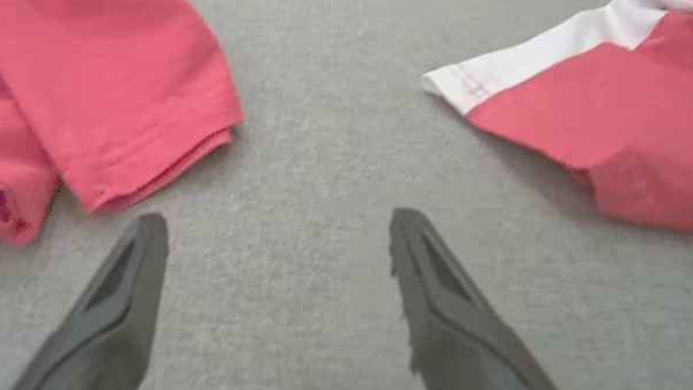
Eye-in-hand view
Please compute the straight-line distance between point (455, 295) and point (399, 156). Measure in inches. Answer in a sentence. Point (455, 295) and point (399, 156) sit about 5.5 inches from each other.
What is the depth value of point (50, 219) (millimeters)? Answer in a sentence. Point (50, 219) appears at a camera distance of 174 millimeters.
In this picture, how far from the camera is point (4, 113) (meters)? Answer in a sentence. Point (4, 113) lies at roughly 0.172 meters from the camera.
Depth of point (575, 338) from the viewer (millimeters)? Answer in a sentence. Point (575, 338) lies at roughly 180 millimeters from the camera.
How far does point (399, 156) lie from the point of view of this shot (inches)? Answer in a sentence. Point (399, 156) lies at roughly 8.8 inches from the camera.
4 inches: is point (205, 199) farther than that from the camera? Yes
